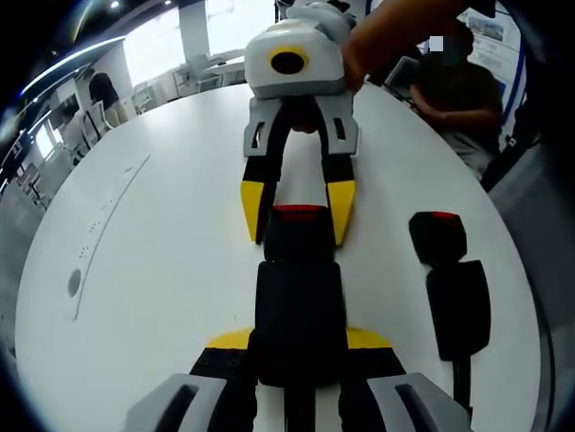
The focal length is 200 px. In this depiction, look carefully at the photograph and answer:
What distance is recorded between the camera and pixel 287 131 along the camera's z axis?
0.186m

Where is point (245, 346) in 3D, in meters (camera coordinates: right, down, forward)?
(-0.021, 0.061, 0.079)

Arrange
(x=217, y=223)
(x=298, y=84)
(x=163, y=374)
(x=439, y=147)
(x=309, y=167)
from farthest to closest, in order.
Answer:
1. (x=439, y=147)
2. (x=309, y=167)
3. (x=217, y=223)
4. (x=298, y=84)
5. (x=163, y=374)

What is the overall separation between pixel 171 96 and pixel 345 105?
4.570 meters

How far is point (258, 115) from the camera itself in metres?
0.166

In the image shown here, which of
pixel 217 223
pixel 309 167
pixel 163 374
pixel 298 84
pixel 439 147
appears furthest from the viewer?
pixel 439 147

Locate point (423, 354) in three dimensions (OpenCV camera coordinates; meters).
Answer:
(0.097, 0.096, 0.092)

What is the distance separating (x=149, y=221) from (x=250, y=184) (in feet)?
0.426

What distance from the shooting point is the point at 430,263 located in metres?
0.133

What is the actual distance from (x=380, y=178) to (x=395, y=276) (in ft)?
0.388

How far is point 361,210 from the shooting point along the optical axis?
17.8 cm

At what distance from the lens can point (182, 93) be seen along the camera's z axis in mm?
3167

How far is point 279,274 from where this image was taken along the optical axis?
106mm

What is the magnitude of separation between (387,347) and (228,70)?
2101 millimetres

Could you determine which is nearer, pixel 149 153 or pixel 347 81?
pixel 347 81

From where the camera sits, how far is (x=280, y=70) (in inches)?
5.01

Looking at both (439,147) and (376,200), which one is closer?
(376,200)

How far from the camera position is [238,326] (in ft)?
0.388

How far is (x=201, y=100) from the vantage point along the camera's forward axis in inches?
18.98

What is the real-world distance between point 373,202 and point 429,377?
0.538ft

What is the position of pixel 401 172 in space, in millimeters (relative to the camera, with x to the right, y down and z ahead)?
(140, -57, 216)

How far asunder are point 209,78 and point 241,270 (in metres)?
2.190

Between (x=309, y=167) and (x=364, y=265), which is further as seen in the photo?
(x=309, y=167)
